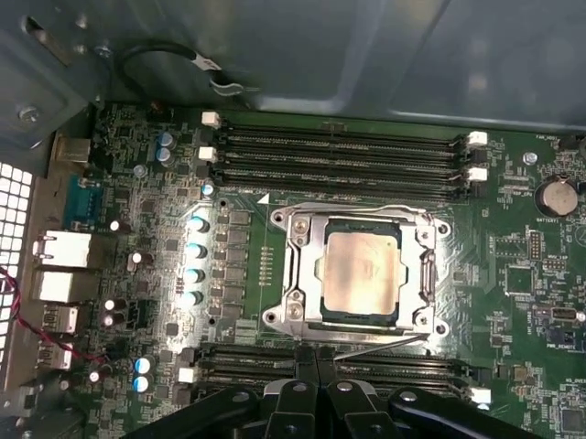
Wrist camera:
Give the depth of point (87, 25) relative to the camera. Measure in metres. Point (87, 25) sits about 0.147 metres away.
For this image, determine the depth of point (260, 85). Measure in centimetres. Maybe 19.5 centimetres.
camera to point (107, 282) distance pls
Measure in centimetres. Depth: 20.1 centimetres.
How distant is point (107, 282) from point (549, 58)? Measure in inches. Just about 9.4 inches.
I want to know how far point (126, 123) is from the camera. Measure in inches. It's about 8.4 inches away.
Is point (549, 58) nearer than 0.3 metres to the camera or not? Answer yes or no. yes
